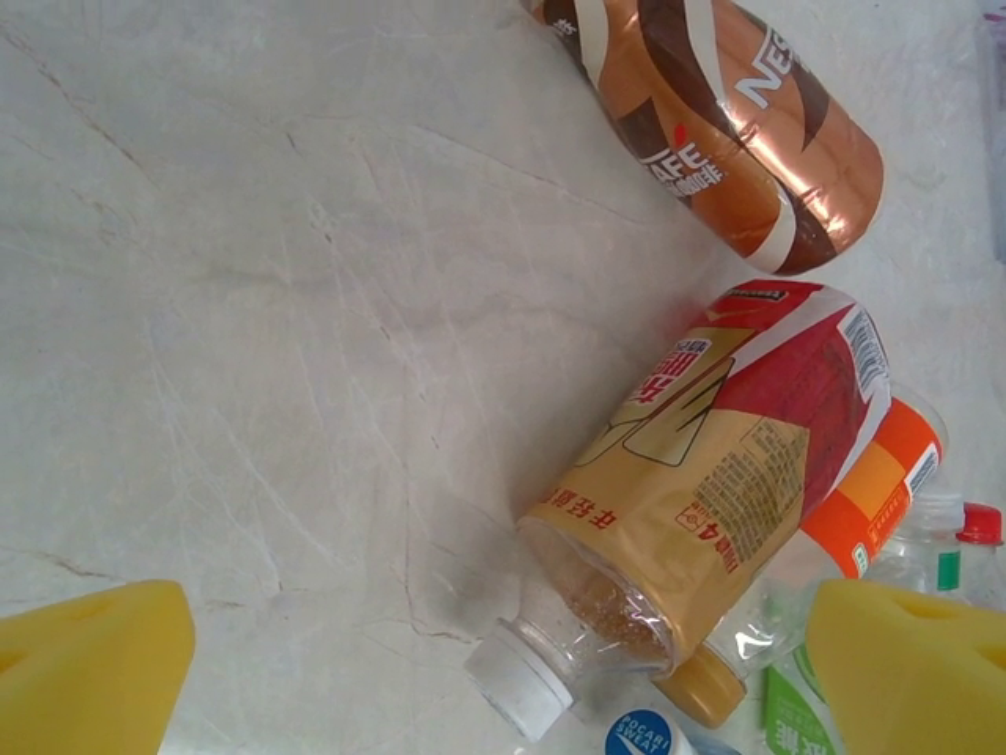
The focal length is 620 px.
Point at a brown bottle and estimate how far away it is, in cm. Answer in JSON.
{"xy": [723, 110], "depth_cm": 19.3}
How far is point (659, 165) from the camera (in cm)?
21.9
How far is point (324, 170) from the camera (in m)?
0.177
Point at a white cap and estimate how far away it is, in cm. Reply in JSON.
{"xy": [519, 685], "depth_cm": 16.8}
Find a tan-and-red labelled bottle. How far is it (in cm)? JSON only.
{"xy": [708, 474], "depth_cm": 18.4}
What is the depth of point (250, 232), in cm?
16.7
